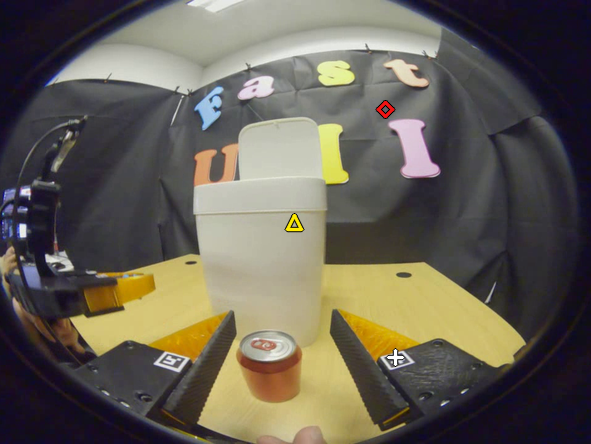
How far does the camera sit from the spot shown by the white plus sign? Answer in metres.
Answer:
0.061
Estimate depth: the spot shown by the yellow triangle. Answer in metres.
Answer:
0.241
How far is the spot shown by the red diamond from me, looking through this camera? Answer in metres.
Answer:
0.668
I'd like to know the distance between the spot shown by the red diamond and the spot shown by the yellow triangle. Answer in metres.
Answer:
0.815
